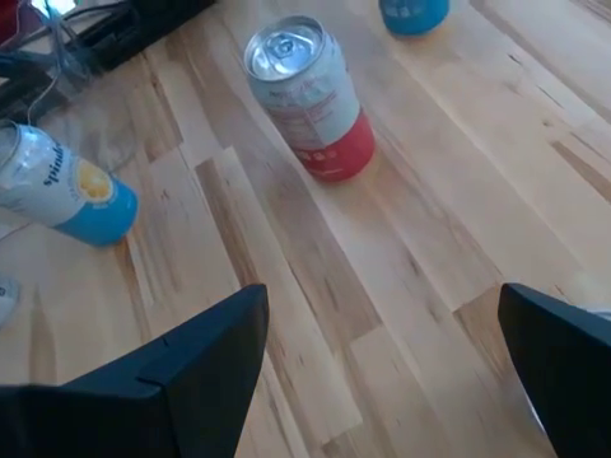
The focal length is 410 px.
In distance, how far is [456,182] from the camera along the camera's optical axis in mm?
313

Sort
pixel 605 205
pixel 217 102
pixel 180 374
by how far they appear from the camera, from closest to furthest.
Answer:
pixel 180 374 → pixel 605 205 → pixel 217 102

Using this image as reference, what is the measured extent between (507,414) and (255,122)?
1.087 feet

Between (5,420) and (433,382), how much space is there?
266 mm

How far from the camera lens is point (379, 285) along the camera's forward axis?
0.304 meters

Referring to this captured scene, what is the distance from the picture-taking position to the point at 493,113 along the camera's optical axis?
0.324 metres

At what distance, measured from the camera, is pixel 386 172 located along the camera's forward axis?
340 millimetres

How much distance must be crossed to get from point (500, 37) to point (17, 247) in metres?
0.529

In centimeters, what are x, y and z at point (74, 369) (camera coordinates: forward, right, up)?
(37.8, -19.8, -12.2)

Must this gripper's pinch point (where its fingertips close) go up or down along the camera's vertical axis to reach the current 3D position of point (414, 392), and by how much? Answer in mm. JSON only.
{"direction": "down", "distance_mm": 90}

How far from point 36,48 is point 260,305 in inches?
23.26

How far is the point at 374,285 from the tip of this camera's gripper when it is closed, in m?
0.202

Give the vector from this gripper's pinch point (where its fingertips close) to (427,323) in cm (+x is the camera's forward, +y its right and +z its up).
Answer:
(17.3, 6.2, -4.7)

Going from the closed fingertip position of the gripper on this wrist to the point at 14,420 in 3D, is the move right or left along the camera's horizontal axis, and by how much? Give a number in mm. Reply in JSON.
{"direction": "left", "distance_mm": 48}

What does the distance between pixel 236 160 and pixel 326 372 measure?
0.218 metres

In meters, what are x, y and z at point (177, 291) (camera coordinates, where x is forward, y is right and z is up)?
(0.370, -0.109, -0.055)

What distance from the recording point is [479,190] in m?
0.303

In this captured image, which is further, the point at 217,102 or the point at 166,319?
the point at 217,102

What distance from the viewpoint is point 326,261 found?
12.92 inches

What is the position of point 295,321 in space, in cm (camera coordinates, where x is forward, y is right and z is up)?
(31.8, -0.6, -7.1)

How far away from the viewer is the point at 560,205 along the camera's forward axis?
10.86 inches

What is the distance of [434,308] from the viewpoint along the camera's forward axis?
0.926 ft

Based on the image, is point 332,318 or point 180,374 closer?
point 180,374

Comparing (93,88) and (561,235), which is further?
(93,88)

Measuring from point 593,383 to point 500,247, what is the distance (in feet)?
0.764

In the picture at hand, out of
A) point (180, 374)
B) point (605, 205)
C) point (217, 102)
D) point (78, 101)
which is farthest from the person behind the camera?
point (78, 101)

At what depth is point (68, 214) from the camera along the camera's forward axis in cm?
36.6
